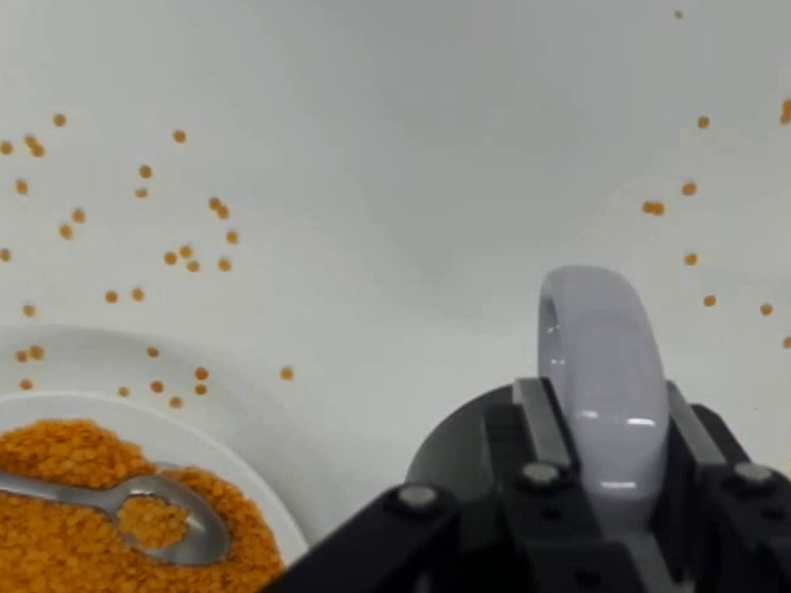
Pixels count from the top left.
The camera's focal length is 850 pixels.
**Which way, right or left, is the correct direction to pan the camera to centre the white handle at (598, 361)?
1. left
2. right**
2.

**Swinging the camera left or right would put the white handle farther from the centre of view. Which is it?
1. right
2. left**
2.

